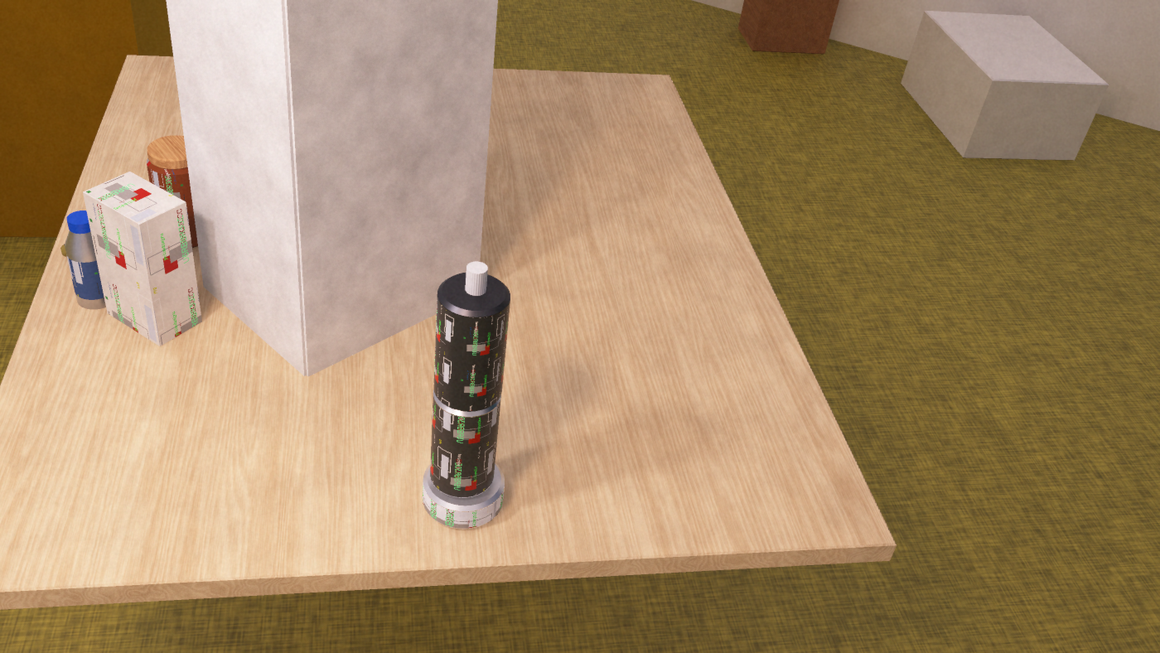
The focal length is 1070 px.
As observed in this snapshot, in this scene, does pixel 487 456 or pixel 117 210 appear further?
pixel 117 210

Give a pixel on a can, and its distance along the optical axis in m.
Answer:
(471,344), 0.961 m

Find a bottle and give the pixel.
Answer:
[84, 262]

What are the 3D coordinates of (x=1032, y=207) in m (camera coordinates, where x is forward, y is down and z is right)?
(3.140, -0.348, 1.327)

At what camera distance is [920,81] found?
358.0cm

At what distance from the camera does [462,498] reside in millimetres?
1094

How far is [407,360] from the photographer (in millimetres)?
1303

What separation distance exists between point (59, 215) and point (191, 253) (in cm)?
142.8

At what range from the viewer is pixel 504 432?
1.224m

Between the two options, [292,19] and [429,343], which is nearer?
[292,19]

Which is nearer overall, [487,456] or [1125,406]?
[487,456]

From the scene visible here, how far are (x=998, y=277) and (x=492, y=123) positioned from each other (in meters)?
1.634

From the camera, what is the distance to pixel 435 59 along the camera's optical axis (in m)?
1.149

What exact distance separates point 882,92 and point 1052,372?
1.443 metres

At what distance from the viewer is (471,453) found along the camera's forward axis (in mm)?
1051

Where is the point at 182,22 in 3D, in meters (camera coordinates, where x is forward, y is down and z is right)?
(1.127, -0.320, -0.418)

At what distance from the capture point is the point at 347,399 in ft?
4.063

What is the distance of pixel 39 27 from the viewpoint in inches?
85.94

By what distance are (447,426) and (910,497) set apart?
1.392 metres
